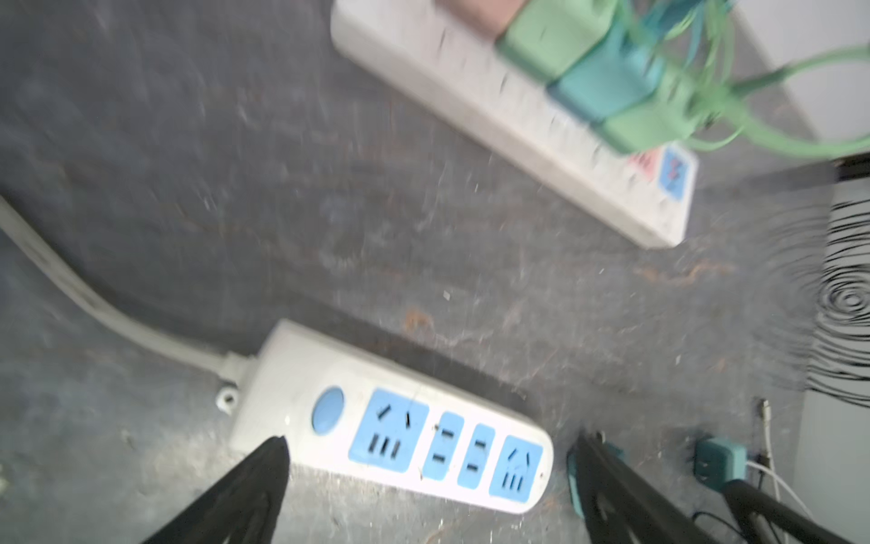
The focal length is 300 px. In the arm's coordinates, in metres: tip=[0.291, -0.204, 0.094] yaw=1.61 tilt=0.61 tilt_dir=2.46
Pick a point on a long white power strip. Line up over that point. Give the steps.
Long white power strip: pixel (373, 422)
Going straight down, the gripper lands at: (374, 383)
Gap right in the picture: about -0.001 m
Gap up in the picture: about -0.018 m
Picture right, in the arm's axes = (cos(yaw), sin(yaw)) = (cos(1.61), sin(1.61)) = (-0.039, 0.999)
Picture up, in the arm's axes = (-sin(yaw), cos(yaw)) = (-0.999, -0.039)
Move = gap right * picture right + gap up * picture up = -0.001 * (-0.039, 0.999) + (-0.018) * (-0.999, -0.039) = (0.018, 0.000) m
Target = tip + move = (0.291, -0.204) + (0.018, 0.000) = (0.309, -0.204) m
Distance to move = sqrt(0.018^2 + 0.000^2) = 0.018 m
Already lined up (within 0.02 m)? 0.018 < 0.02, so yes
